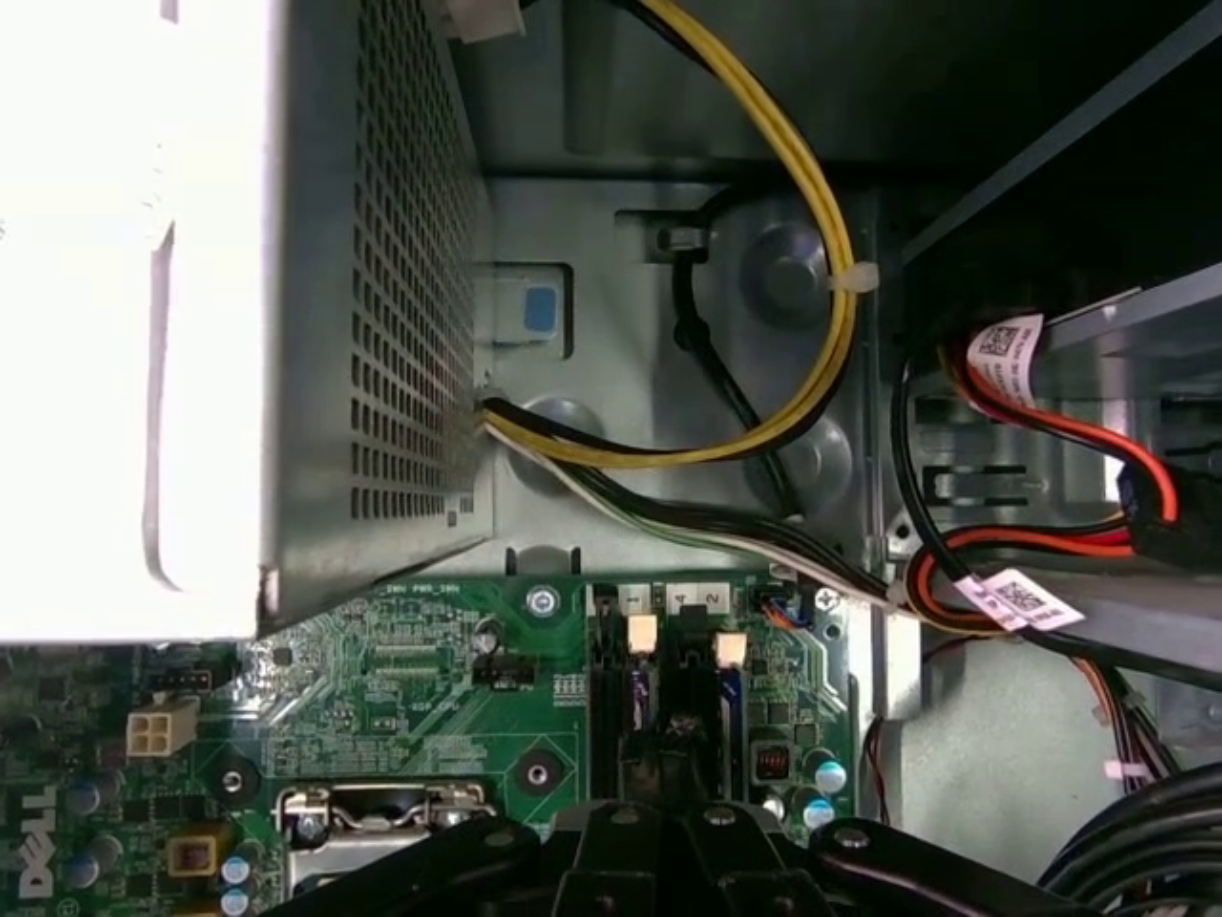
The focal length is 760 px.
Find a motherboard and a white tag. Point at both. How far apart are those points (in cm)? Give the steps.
Motherboard: pixel (214, 778), depth ≈ 18.5 cm
White tag: pixel (1003, 348), depth ≈ 14.1 cm
Offset across the image ≈ 19.8 cm
Depth offset = 18.5 - 14.1 = 4.4 cm
Distance = √(offset across the image² + depth offset²) = √(19.8² + 4.4²) = 20.3 cm
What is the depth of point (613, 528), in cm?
20.2
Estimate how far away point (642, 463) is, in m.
0.164
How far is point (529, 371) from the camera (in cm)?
20.6
